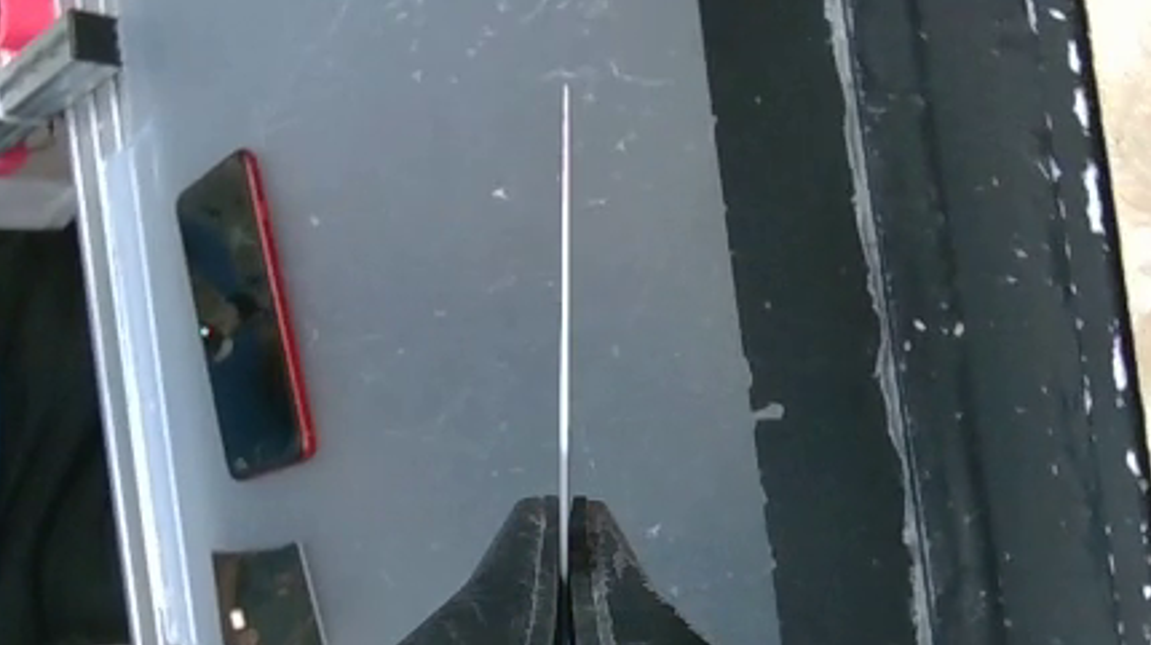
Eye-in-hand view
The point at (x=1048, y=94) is 0 inches above the work surface.
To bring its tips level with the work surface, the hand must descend 7 inches.
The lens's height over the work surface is 11 inches.
